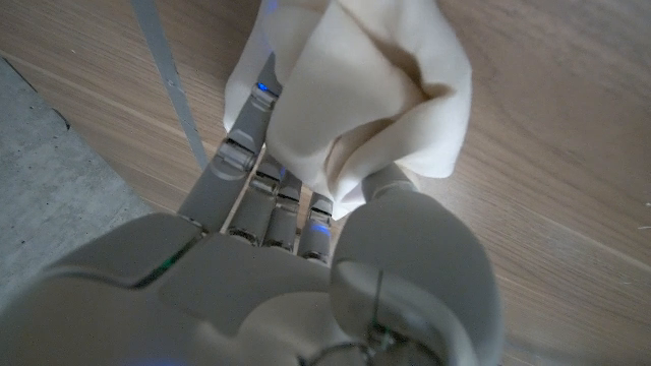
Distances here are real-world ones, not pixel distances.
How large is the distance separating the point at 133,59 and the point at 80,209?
0.387 metres

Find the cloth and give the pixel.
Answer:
[371,86]

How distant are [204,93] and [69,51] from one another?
134 mm

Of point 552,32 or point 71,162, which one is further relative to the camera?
point 71,162

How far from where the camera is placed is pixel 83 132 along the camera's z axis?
0.340 metres

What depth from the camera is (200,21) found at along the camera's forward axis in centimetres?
14.0

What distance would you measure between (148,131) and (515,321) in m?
0.604

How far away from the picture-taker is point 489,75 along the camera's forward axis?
113mm

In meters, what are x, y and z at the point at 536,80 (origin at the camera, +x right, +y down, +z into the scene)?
(0.103, -0.048, 0.108)

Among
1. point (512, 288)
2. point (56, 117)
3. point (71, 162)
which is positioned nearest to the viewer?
point (512, 288)

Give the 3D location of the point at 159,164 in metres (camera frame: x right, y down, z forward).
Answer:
(-0.243, -0.034, 0.338)

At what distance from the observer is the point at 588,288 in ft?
0.757

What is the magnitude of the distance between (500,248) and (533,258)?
0.099 ft

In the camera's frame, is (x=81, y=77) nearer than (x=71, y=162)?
Yes

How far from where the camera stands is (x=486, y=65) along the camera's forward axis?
0.110 metres

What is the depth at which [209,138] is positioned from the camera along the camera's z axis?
24.1cm

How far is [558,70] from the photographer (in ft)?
0.336

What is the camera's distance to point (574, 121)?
0.117 m
